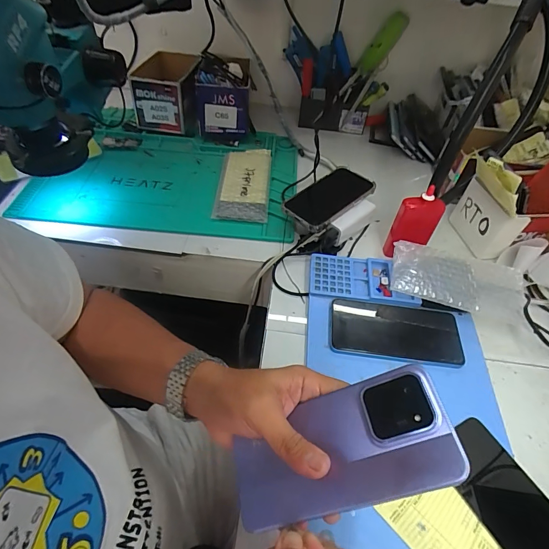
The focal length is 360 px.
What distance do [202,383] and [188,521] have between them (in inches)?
10.45

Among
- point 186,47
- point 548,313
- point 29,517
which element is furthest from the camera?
point 186,47

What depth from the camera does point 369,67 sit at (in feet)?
2.48

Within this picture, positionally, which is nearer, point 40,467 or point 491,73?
point 40,467

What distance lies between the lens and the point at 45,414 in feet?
0.88

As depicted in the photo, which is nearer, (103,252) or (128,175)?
(103,252)

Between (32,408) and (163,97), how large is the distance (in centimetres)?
59.1

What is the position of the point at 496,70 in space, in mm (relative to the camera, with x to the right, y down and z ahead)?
(250, -229, 403)

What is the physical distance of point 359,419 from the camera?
0.875ft

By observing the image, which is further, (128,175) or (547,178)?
(128,175)

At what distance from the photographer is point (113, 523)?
311mm

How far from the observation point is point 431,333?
496 mm

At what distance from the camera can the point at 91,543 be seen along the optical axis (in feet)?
0.95

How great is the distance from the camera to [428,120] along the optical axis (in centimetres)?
73.9

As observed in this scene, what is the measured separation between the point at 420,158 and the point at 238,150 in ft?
1.20

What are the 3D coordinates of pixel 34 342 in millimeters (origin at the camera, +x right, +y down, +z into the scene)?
(-191, 55, 286)

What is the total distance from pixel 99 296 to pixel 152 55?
2.212 ft

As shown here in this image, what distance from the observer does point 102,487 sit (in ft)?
1.03

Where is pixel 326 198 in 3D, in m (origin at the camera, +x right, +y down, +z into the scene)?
(0.083, -0.120, 0.565)

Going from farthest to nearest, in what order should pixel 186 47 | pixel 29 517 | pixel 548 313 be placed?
pixel 186 47 → pixel 548 313 → pixel 29 517

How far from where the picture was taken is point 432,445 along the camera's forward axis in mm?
236

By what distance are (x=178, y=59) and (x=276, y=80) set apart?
0.23 m

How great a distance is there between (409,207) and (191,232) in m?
0.32
